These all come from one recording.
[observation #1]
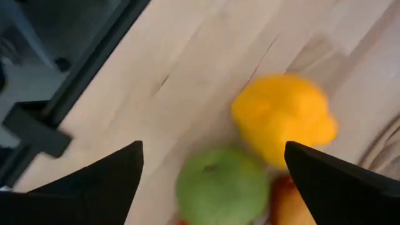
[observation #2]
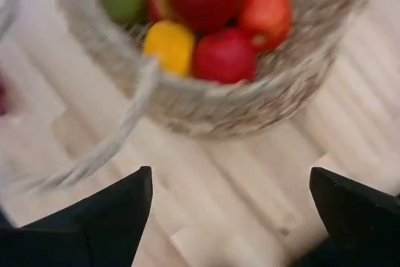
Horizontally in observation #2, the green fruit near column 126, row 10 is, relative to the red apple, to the left.
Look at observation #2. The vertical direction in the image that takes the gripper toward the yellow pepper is up.
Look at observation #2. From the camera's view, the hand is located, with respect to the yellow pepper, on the right.
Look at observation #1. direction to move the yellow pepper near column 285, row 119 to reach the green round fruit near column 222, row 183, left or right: left
